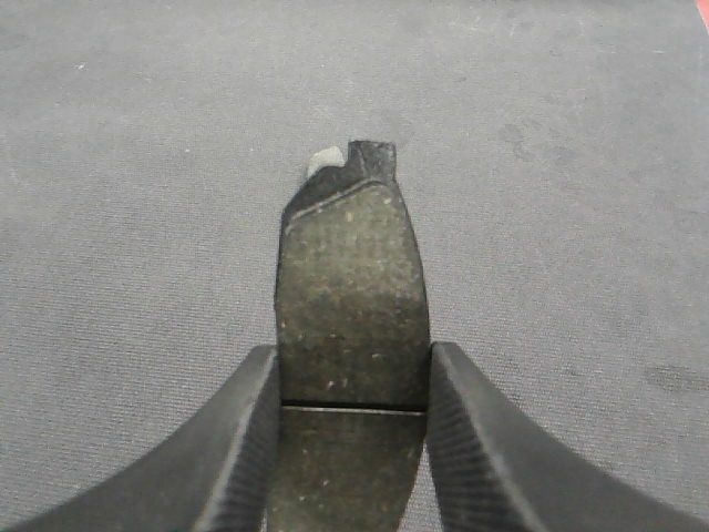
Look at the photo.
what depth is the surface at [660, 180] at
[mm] 429
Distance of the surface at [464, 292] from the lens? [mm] 376
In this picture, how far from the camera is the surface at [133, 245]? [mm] 414
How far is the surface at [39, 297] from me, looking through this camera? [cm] 39.0
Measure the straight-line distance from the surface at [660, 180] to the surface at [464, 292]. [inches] 7.4
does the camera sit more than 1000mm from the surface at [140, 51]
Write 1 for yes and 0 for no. 0
